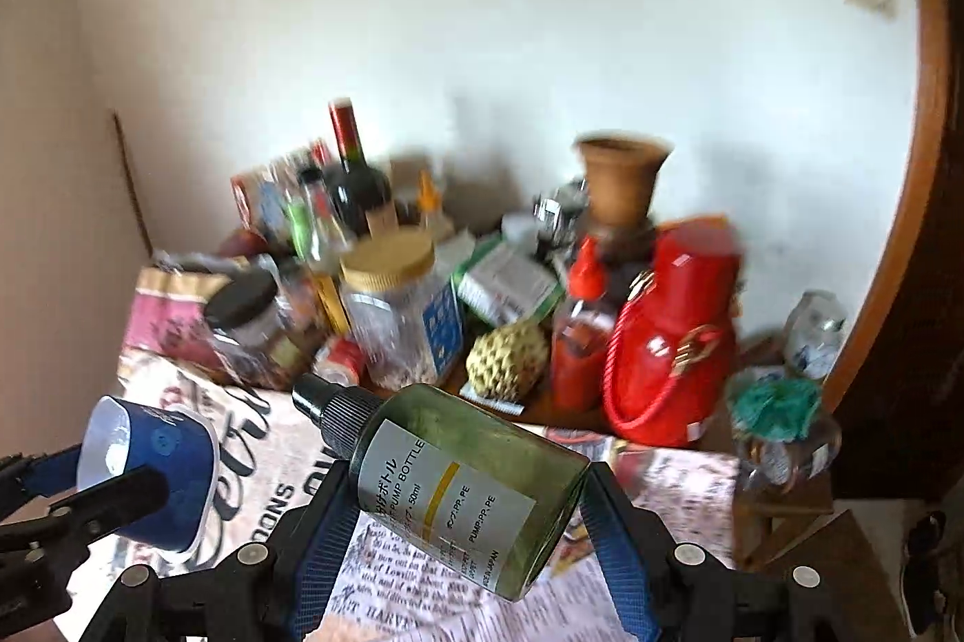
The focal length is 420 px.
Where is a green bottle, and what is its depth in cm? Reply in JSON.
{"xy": [479, 492], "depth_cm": 9.3}
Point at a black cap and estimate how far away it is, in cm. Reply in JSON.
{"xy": [250, 293], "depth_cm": 38.7}
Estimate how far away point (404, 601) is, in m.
0.292
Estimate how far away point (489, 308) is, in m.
0.464
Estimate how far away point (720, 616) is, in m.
0.051
